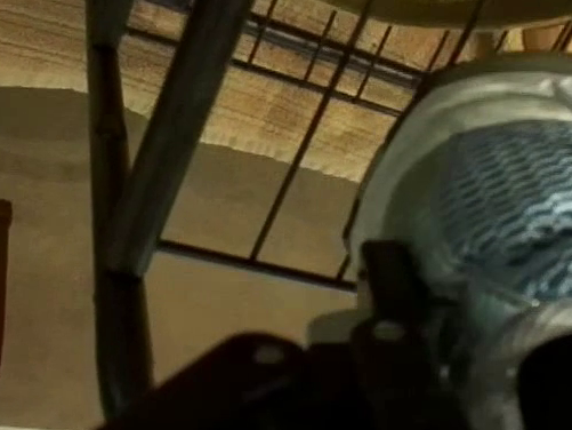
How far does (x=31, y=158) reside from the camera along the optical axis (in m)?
1.370

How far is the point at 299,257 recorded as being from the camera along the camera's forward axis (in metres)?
1.603

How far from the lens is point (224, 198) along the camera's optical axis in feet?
4.903

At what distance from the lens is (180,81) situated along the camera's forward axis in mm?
212

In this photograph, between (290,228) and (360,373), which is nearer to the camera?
(360,373)

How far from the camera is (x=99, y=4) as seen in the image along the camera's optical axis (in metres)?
0.375

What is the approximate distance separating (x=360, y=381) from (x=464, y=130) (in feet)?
0.246

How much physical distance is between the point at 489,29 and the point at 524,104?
0.170 m

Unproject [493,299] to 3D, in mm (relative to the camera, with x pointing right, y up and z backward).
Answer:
(34, -14, -139)

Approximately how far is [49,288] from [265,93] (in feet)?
3.508

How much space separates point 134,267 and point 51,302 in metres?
1.365

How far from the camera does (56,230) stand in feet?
4.778

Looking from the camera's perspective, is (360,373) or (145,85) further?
(145,85)

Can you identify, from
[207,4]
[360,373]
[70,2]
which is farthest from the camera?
[70,2]

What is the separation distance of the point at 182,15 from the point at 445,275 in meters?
0.382

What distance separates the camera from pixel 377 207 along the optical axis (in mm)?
186

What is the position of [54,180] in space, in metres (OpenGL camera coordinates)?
(-0.390, 0.059, -1.400)

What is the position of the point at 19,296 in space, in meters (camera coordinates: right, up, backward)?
(-0.483, -0.148, -1.512)

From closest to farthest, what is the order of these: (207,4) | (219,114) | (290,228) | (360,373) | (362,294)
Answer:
(360,373) < (362,294) < (207,4) < (219,114) < (290,228)

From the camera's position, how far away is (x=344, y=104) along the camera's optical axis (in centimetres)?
57.4

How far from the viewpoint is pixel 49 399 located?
65.27 inches

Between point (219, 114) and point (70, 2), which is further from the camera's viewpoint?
point (219, 114)
